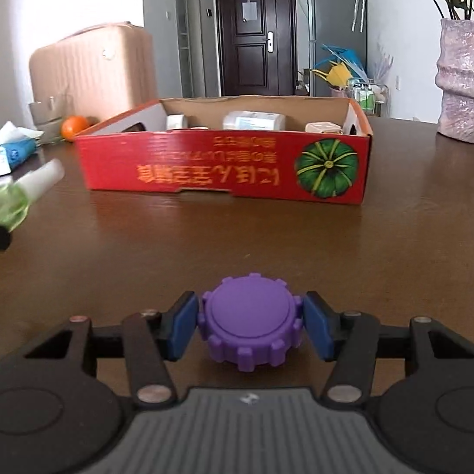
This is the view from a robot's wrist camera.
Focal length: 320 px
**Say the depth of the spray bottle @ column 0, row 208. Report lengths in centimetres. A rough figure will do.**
17 centimetres

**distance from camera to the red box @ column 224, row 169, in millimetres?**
313 millimetres

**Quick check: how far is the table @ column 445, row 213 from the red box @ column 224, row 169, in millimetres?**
229 millimetres

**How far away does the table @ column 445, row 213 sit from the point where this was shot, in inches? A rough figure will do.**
11 inches

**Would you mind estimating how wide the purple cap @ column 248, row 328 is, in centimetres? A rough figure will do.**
4 centimetres

